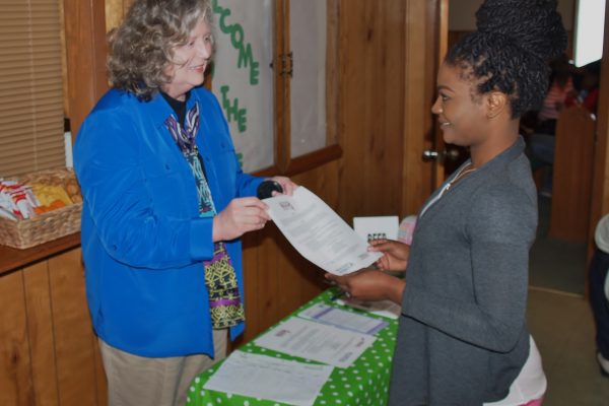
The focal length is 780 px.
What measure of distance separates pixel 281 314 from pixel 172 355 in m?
1.35

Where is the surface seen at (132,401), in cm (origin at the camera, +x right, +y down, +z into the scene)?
(-46, 53, 207)

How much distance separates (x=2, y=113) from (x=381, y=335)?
4.10 ft

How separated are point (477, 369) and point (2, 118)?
1485mm

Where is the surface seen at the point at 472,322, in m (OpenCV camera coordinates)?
(0.31, 0.22, 1.42)

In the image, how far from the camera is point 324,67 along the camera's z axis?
350 centimetres

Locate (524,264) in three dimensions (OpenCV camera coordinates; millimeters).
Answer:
(388, 108, 1370)

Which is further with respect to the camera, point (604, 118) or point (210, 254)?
point (604, 118)

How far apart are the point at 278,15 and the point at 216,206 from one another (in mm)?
1247

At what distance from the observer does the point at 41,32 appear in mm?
2260

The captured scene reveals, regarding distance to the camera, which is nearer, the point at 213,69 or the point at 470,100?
the point at 470,100

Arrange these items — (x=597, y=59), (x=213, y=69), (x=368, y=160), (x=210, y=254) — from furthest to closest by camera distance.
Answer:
(x=597, y=59)
(x=368, y=160)
(x=213, y=69)
(x=210, y=254)

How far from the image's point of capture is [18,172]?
7.43 feet

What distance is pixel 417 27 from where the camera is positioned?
3.92 m

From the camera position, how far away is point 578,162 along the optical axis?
545cm

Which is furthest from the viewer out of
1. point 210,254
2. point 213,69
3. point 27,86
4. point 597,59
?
point 597,59

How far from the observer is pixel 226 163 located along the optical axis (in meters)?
2.15

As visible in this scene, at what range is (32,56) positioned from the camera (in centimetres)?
225

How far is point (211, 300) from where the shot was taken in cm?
209

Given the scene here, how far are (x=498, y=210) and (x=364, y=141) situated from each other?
247 centimetres

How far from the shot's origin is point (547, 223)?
5.98 meters

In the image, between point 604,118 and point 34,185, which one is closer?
point 34,185

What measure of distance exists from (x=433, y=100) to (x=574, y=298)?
1505mm
